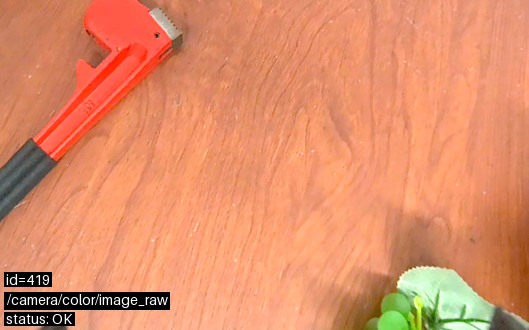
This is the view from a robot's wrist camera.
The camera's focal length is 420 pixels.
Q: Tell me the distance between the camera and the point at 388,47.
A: The depth is 13.2 in.
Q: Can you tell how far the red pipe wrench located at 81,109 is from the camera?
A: 11.1 in.
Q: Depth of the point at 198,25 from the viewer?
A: Roughly 12.4 in.
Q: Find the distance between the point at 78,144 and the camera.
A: Its depth is about 11.5 in.
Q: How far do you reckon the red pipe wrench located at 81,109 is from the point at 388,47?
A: I'd say 9.4 in.
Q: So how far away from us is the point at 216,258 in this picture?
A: Somewhere near 11.6 in.
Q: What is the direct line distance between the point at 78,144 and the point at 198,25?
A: Best guess: 4.6 in.
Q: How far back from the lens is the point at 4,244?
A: Roughly 11.0 in from the viewpoint.
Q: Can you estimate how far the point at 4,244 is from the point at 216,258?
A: Approximately 5.2 in.
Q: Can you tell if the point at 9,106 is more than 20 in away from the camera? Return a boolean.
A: false
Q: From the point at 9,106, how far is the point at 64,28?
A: I'd say 2.5 in.
